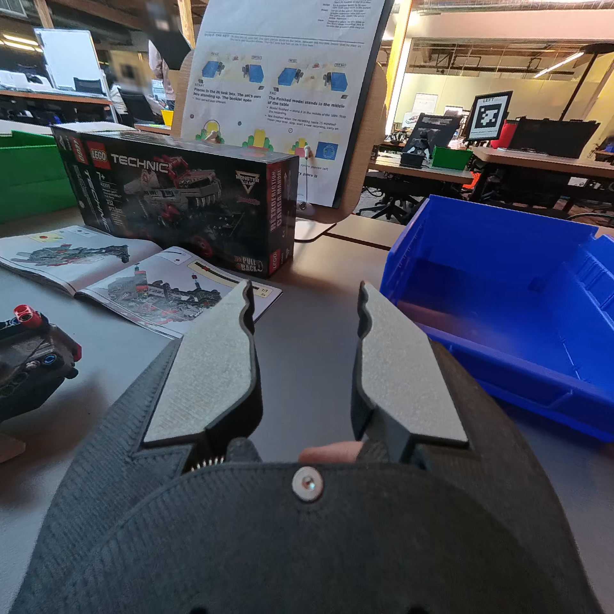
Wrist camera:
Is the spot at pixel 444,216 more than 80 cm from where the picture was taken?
No
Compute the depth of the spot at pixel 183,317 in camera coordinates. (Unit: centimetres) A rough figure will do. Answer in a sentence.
The spot at pixel 183,317 is at a depth of 27 cm.
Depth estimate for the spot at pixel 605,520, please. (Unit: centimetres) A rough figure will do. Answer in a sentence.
Relative to the camera, the spot at pixel 605,520 sits at a depth of 16 cm.
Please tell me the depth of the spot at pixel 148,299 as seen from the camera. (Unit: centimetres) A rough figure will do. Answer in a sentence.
The spot at pixel 148,299 appears at a camera distance of 28 cm.
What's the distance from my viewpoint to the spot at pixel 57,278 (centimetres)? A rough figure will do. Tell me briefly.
The depth of the spot at pixel 57,278 is 28 cm.
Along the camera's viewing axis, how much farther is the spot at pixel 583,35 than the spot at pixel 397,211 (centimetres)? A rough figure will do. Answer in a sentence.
Taking the spot at pixel 397,211 as the reference, the spot at pixel 583,35 is farther away by 149 cm.
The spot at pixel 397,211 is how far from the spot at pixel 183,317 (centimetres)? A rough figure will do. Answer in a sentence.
Taking depth into account, the spot at pixel 183,317 and the spot at pixel 397,211 are 271 cm apart.
